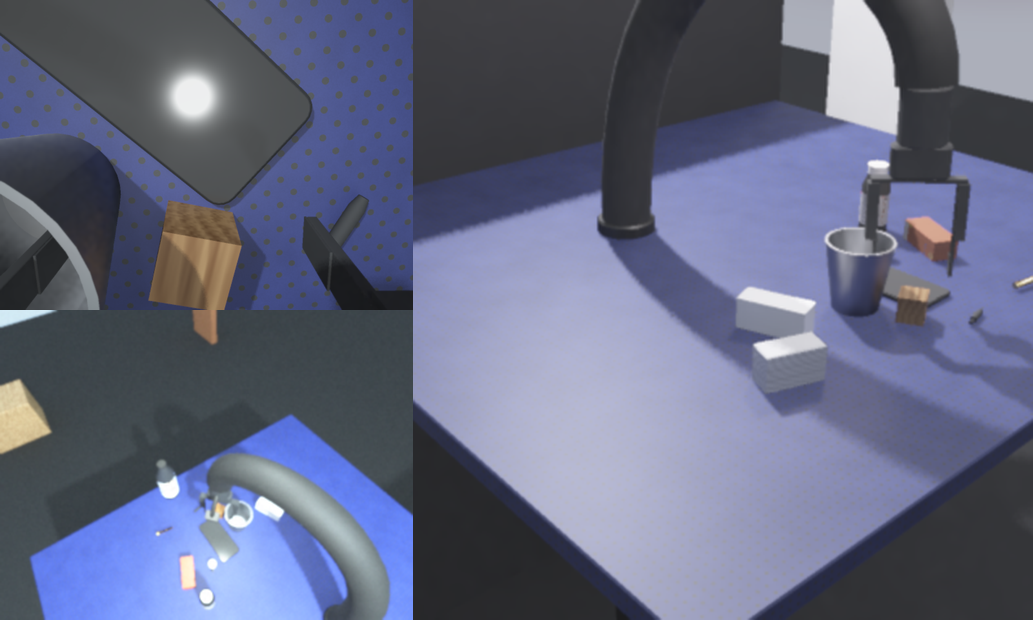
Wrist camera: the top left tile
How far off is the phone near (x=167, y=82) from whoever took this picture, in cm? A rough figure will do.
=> Its depth is about 16 cm.
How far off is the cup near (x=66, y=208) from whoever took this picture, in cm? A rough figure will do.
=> Its depth is about 9 cm.
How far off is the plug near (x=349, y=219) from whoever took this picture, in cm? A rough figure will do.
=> Its depth is about 18 cm.
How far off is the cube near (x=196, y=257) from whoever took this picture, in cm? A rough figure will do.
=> Its depth is about 15 cm.
